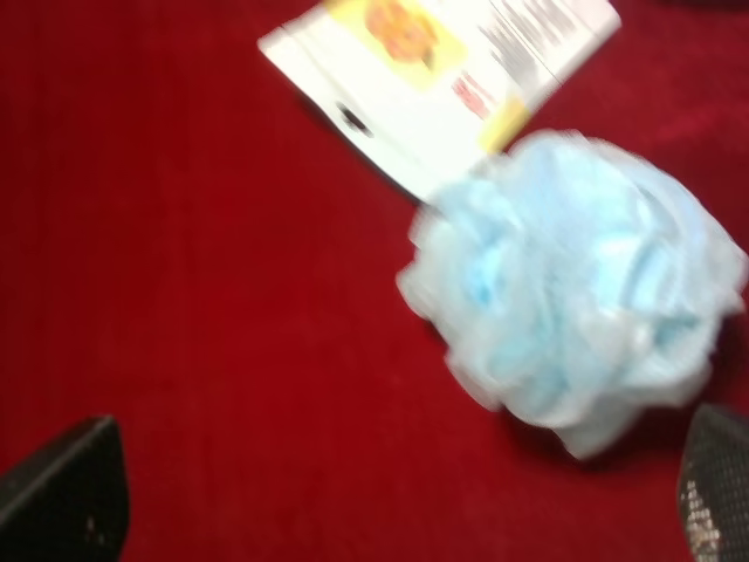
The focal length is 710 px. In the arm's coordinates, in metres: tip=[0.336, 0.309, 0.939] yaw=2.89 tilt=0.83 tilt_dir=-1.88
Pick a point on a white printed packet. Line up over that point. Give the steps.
White printed packet: at (445, 70)
Going straight down, the gripper lands at: (360, 551)
Error right in the image ≈ 0.049 m
Error up in the image ≈ 0.270 m
Image right, in the arm's axes = (cos(yaw), sin(yaw)) = (cos(2.89), sin(2.89)) = (-0.969, 0.249)
Image up, in the arm's axes = (-sin(yaw), cos(yaw)) = (-0.249, -0.969)
Move = error right × image right + error up × image up = 0.049 × (-0.969, 0.249) + 0.270 × (-0.249, -0.969) = (-0.115, -0.249) m
Goal = tip + move = (0.336, 0.309) + (-0.115, -0.249) = (0.221, 0.060) m
Length of the move = √((-0.115)² + (-0.249)²) = 0.274 m
Lined up before moving (within 0.02 m)? 0.274 ≥ 0.02, so no
